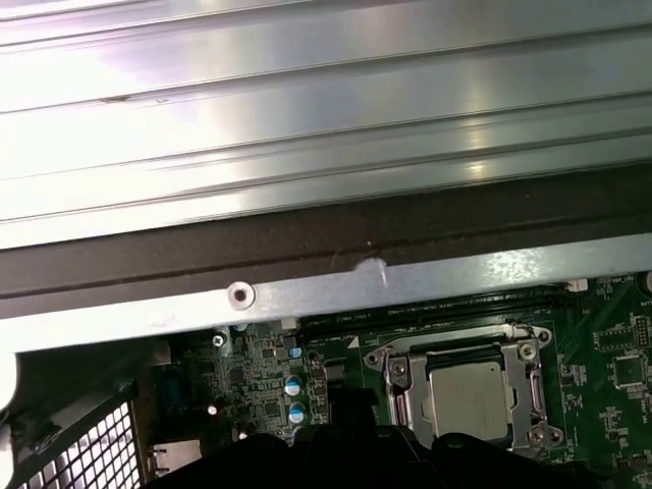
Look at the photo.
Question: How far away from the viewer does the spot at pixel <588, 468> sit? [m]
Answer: 0.219

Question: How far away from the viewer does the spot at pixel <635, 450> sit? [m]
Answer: 0.221

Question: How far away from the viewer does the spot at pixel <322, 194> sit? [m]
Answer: 0.246

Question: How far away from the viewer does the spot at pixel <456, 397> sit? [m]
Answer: 0.212

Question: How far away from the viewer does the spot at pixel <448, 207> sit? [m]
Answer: 0.068

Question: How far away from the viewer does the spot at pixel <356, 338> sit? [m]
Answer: 0.219

